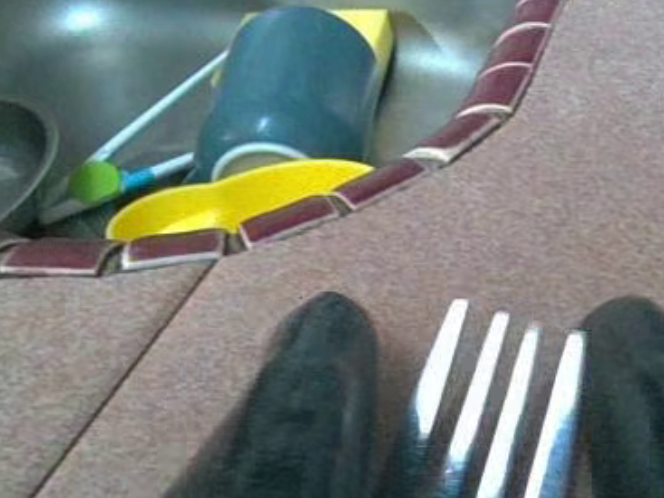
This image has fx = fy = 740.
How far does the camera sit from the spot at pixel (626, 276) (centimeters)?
Maybe 11.4 cm.
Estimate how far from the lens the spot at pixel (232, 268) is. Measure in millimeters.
That's 129 mm.
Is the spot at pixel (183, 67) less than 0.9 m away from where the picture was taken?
Yes.
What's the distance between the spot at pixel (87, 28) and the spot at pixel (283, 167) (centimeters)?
Close to 27.1 cm.
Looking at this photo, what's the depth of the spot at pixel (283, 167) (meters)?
0.303 m from the camera.
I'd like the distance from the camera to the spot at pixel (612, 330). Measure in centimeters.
Estimated at 9.8 cm.
